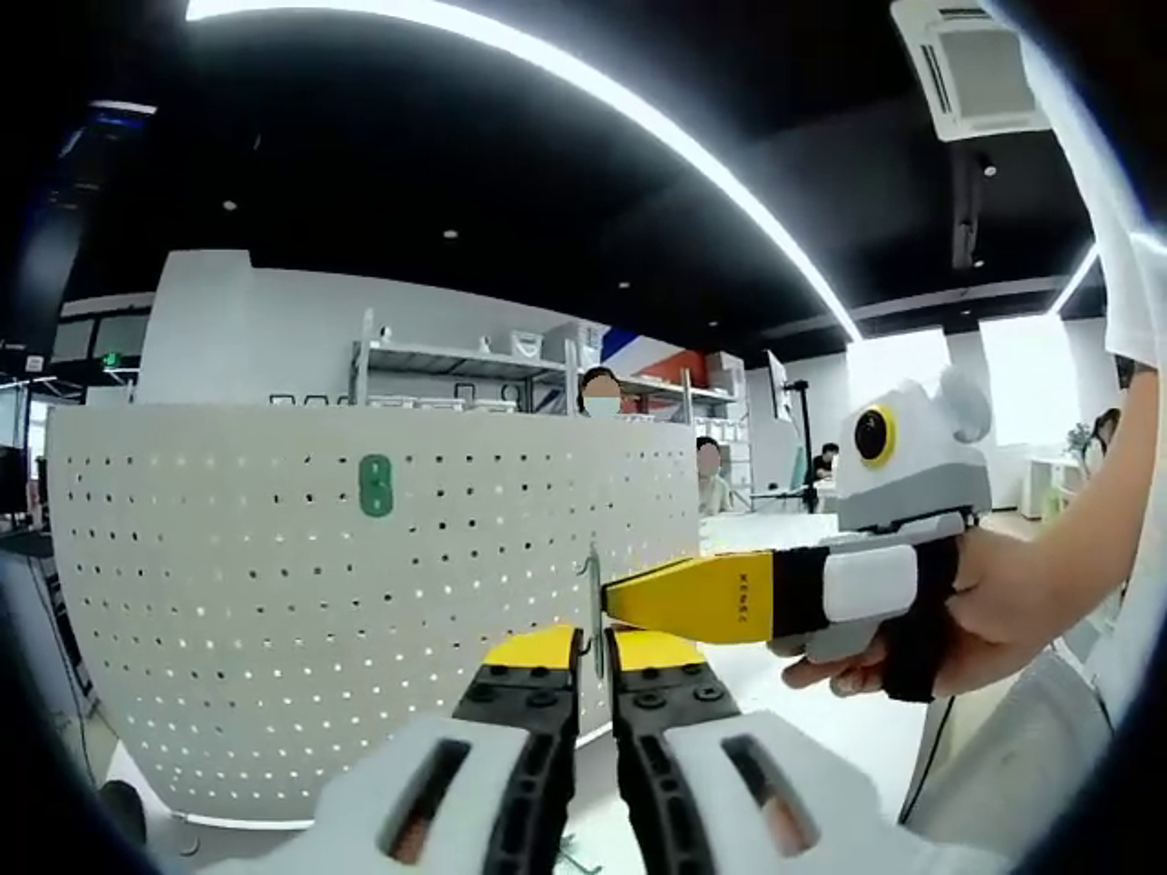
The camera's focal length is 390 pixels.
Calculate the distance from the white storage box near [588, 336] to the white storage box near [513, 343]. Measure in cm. approximately 66.3 centimetres
